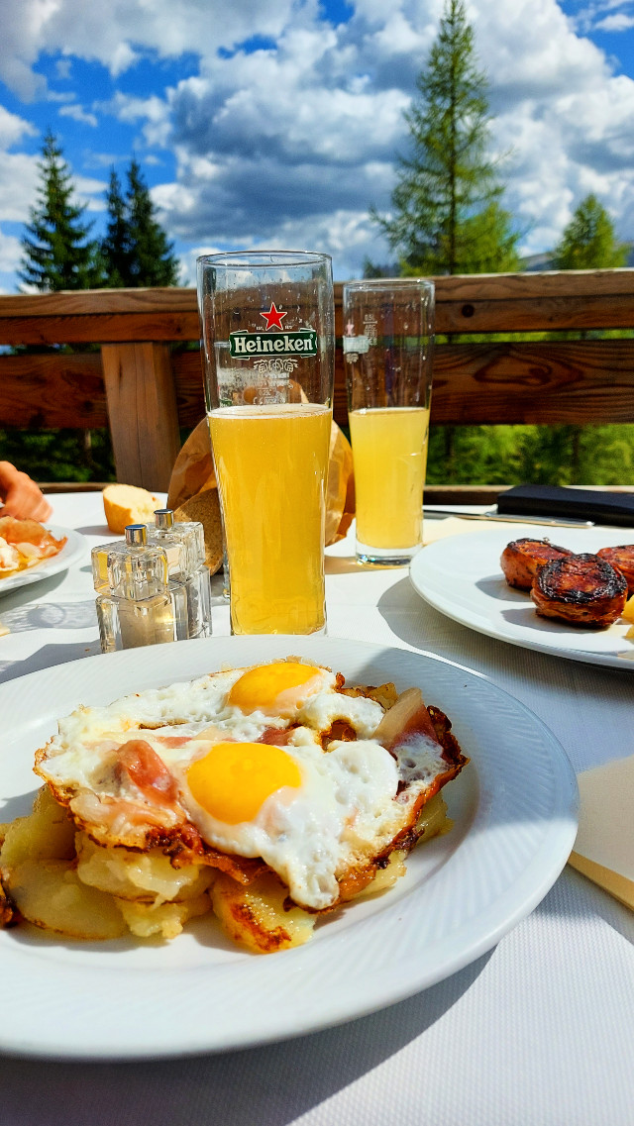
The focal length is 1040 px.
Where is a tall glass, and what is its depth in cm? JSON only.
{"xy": [269, 427], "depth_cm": 56.8}
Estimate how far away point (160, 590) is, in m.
0.54
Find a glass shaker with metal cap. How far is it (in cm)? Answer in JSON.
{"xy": [137, 593], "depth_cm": 53.8}
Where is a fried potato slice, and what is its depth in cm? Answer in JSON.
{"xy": [139, 873], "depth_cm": 33.8}
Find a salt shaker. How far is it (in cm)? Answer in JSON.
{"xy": [186, 566], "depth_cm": 56.3}
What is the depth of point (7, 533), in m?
0.70
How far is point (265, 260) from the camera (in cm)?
54.6
